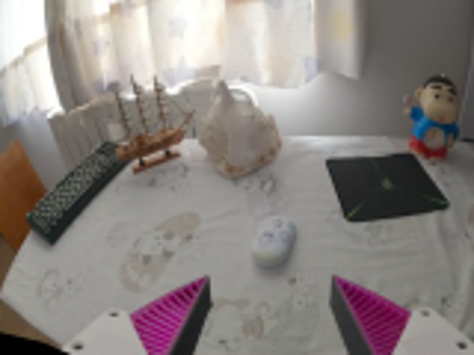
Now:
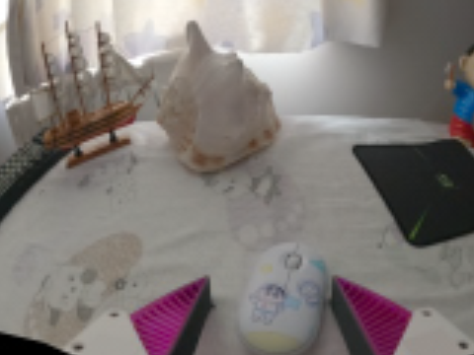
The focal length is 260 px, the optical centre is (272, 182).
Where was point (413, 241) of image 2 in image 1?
[349, 218]
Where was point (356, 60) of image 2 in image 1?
[344, 88]
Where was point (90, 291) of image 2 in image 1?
[171, 243]
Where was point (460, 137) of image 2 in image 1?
[415, 151]
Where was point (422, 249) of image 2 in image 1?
[354, 223]
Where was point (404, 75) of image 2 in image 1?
[384, 96]
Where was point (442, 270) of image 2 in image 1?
[364, 236]
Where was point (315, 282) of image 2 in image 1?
[288, 232]
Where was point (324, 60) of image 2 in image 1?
[318, 87]
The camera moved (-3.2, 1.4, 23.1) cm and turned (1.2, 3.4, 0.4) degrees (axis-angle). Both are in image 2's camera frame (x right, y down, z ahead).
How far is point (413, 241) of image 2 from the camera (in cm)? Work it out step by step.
Same point in image 1: (349, 218)
Lens distortion: too large to triangulate
Depth ≈ 23.8 cm
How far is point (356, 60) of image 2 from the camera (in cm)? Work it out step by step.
Same point in image 1: (344, 88)
Lens distortion: too large to triangulate
Depth ≈ 62.3 cm
